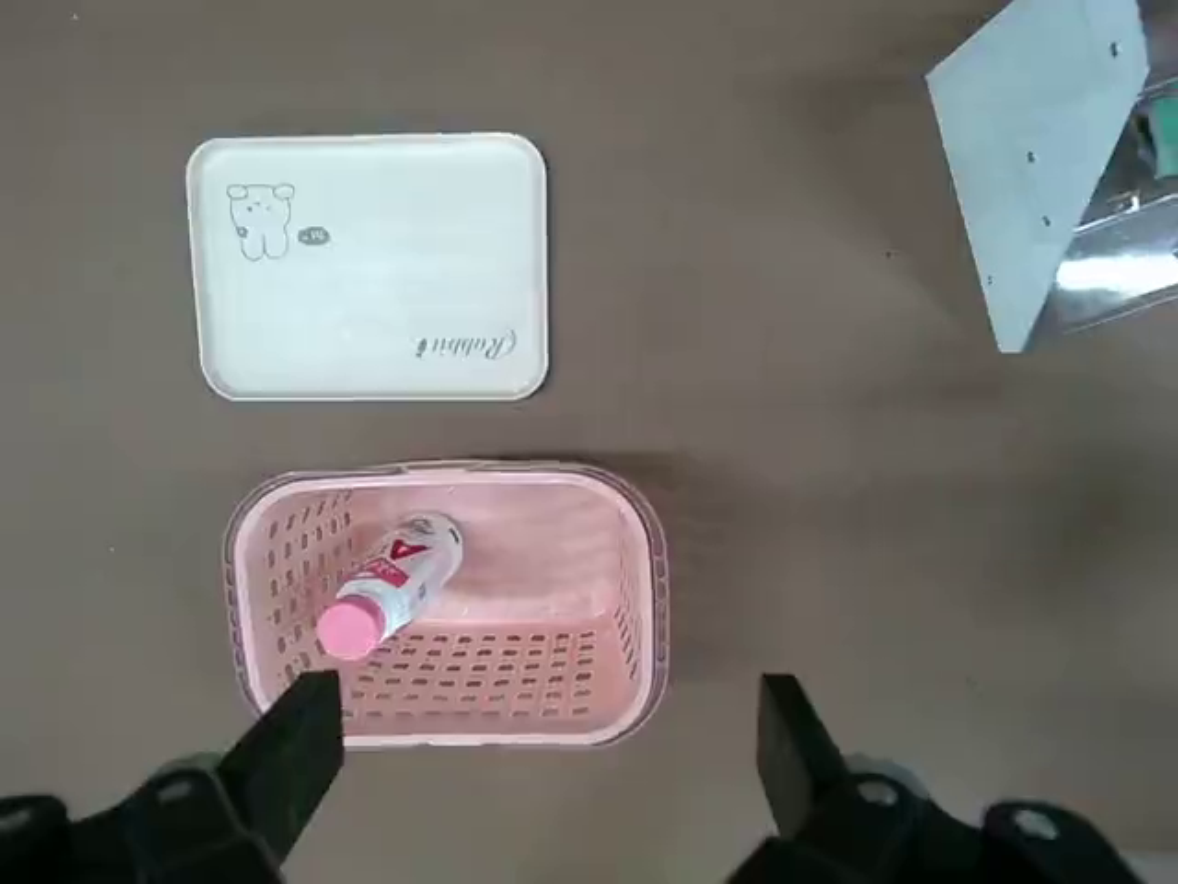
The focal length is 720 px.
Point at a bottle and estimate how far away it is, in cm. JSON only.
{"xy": [415, 557], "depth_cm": 54.0}
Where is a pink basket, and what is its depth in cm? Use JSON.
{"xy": [538, 649], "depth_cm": 61.6}
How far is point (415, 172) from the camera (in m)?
0.60
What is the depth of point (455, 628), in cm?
64.8
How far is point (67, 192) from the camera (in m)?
0.62
